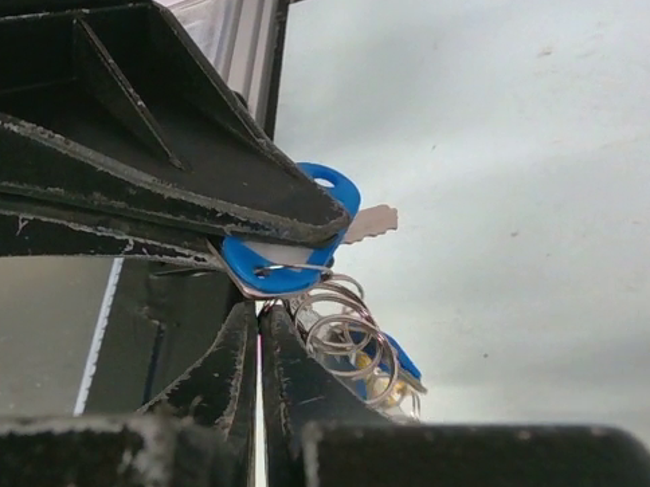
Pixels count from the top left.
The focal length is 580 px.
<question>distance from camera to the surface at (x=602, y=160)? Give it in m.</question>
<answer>0.420 m</answer>
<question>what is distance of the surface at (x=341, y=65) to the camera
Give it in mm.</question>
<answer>565 mm</answer>
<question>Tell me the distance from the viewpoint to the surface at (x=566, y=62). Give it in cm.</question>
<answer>47.5 cm</answer>
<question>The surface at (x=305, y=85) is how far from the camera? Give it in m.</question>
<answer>0.568 m</answer>
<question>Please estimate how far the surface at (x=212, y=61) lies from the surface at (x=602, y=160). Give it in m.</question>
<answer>0.412 m</answer>
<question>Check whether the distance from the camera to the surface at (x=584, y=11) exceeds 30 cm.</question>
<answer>yes</answer>
